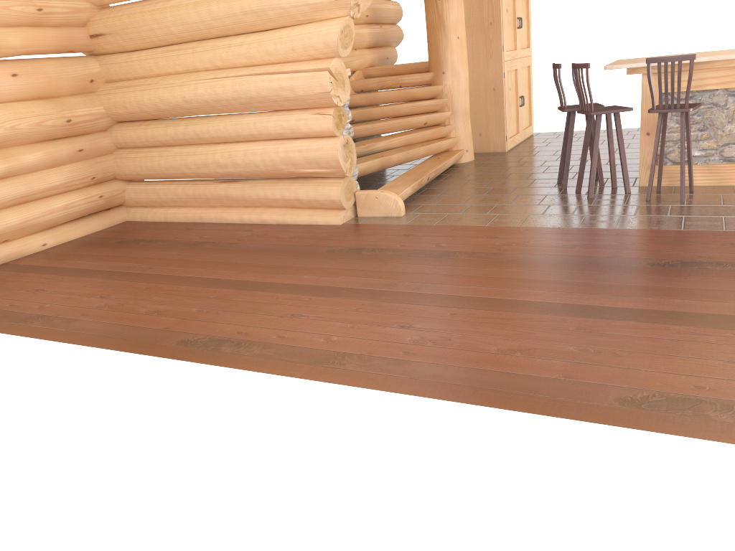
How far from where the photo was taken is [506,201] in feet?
22.2

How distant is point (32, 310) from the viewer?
16.5ft

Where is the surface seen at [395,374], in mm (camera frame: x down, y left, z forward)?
(526, -150, 3366)

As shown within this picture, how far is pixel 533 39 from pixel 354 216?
866 centimetres

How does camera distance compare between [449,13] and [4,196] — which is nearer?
[4,196]

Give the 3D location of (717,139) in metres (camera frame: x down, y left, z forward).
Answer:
(-1.35, -3.48, 6.32)

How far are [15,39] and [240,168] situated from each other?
2.60 m

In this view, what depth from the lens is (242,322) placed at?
430 cm

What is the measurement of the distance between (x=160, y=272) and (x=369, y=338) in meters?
2.59

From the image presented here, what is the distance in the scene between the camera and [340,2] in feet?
19.4

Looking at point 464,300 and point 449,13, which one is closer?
point 464,300

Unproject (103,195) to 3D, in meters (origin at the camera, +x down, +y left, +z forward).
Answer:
(-0.95, 3.14, 7.56)

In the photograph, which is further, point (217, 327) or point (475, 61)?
point (475, 61)

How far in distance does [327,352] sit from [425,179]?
428 cm

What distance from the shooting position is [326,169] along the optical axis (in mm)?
6449

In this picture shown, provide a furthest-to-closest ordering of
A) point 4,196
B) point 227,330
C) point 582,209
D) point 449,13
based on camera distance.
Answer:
point 449,13, point 4,196, point 582,209, point 227,330

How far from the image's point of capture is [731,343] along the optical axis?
3.30 m

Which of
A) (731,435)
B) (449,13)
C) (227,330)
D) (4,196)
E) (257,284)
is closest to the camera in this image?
(731,435)

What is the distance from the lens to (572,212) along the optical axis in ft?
19.8

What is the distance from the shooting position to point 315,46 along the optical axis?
241 inches

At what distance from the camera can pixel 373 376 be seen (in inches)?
133

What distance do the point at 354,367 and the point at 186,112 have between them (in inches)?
182

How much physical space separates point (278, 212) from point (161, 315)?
8.34ft
